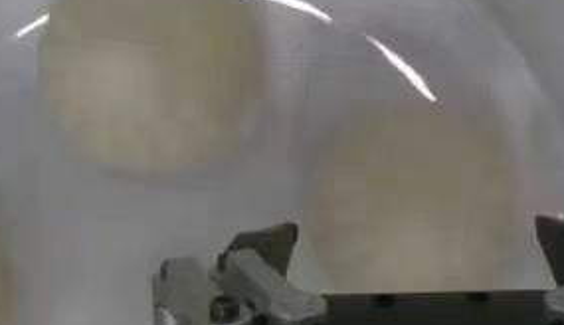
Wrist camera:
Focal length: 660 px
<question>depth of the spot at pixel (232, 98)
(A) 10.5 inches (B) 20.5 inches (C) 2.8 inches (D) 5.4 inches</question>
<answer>(A)</answer>
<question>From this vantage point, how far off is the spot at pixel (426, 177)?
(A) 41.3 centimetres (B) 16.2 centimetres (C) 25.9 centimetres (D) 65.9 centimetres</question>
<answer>(C)</answer>
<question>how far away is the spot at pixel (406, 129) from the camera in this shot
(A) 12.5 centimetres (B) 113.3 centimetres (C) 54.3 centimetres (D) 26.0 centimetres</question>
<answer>(D)</answer>
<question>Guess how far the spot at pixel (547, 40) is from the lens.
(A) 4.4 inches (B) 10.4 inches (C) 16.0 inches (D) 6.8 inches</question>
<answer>(B)</answer>
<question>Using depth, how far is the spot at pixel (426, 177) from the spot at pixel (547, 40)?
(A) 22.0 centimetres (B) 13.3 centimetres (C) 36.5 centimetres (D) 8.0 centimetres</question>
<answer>(D)</answer>
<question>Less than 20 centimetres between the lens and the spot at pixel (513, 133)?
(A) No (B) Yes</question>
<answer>(A)</answer>
